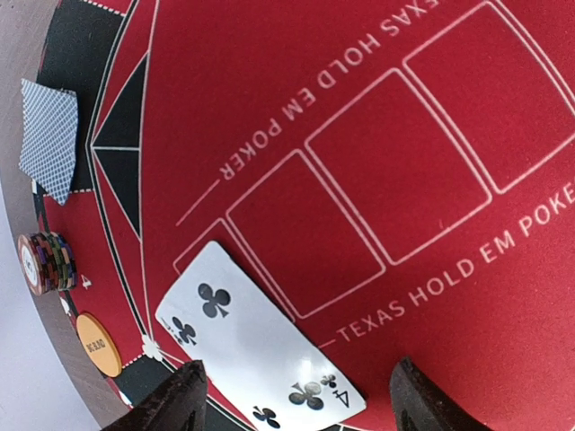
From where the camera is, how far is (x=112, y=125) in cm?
11.8

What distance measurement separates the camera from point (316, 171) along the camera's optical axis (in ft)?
0.289

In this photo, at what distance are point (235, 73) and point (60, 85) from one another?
134 mm

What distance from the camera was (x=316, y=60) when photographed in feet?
0.264

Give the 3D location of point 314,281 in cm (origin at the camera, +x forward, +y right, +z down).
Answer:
(9.6, 0.6, 1.8)

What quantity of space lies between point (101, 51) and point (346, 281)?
155mm

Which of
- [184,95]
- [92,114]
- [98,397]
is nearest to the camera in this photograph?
[184,95]

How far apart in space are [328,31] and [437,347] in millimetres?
104

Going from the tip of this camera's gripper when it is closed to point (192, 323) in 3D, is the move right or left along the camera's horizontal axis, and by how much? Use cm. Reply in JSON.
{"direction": "left", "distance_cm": 4.5}

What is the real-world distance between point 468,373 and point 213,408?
0.122 metres

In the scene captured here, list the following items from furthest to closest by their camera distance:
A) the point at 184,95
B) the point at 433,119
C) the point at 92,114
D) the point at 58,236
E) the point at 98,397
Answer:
the point at 98,397, the point at 58,236, the point at 92,114, the point at 184,95, the point at 433,119

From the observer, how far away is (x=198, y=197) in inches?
4.18

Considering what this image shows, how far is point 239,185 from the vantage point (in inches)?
3.88

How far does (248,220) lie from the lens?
100mm

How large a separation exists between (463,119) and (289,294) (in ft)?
0.251

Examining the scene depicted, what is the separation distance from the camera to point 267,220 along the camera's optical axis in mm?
98

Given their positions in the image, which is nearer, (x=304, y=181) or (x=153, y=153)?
(x=304, y=181)

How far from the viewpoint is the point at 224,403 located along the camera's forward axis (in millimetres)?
129

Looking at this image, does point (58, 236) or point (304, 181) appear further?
point (58, 236)

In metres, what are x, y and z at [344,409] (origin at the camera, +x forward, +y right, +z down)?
(0.101, 0.019, 0.072)

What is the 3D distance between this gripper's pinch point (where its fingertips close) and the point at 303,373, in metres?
0.013

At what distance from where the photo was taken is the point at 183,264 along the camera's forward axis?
0.382 ft

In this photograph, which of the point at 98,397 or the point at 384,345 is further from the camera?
the point at 98,397

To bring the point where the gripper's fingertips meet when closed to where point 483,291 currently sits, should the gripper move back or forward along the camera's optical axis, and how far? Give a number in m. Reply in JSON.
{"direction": "back", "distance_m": 0.017}

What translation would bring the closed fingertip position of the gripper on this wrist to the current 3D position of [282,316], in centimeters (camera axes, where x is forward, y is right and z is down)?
(0.9, -0.6, -2.0)

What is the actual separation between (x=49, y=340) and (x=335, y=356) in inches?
13.43

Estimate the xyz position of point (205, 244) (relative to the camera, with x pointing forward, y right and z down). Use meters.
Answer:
(0.110, -0.034, 0.008)
